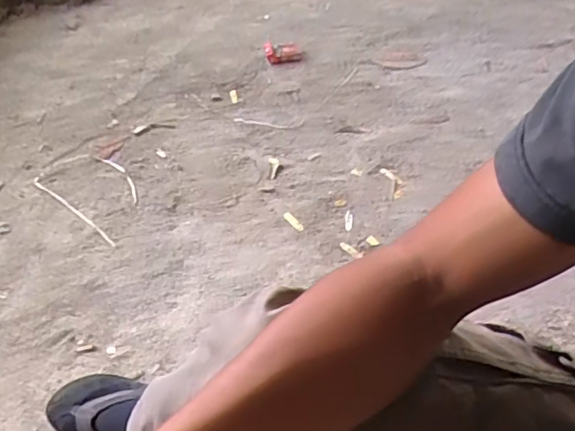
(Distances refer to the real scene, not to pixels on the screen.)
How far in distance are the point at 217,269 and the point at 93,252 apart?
253 mm

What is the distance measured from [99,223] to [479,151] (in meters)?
0.831

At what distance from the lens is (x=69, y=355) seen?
917mm

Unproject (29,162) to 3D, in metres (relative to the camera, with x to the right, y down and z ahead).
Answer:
(-0.604, -0.124, 1.271)

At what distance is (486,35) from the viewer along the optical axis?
1.687 m

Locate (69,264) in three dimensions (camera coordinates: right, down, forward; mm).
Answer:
(-421, 95, 1049)

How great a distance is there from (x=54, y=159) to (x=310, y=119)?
616 millimetres

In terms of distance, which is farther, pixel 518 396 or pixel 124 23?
pixel 124 23

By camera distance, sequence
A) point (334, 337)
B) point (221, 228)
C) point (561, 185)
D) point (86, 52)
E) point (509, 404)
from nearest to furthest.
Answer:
point (561, 185) → point (334, 337) → point (509, 404) → point (221, 228) → point (86, 52)

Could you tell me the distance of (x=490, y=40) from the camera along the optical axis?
166.2cm

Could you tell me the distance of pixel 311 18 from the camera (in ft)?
5.863

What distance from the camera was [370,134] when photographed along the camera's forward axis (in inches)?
51.66

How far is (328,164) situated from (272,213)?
190 millimetres

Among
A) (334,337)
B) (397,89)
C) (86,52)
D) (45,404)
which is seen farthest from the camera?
(86,52)

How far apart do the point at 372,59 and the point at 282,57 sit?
0.253 m

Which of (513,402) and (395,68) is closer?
(513,402)

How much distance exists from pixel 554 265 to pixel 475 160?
0.974m

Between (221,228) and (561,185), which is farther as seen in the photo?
(221,228)

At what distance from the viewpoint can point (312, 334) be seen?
1.062 ft

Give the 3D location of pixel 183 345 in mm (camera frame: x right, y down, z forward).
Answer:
(-175, 218, 926)

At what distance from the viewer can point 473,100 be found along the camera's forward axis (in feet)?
4.600

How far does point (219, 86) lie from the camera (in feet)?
4.919

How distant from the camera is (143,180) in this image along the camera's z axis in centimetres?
123.5
